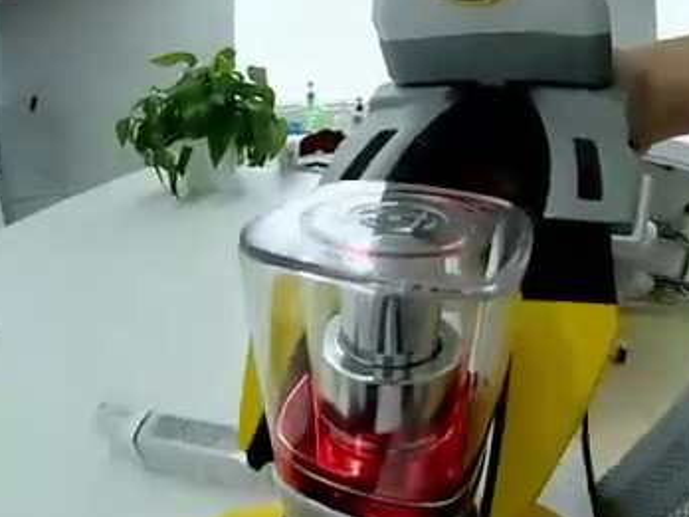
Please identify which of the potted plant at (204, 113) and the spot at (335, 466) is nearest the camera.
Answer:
The nearer one is the spot at (335, 466).
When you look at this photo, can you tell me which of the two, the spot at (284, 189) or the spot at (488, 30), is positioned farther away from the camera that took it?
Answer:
the spot at (284, 189)
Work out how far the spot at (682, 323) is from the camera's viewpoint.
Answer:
1723 mm from the camera.
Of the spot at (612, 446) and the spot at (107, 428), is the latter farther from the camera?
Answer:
No
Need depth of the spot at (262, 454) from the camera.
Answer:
Around 85 mm.
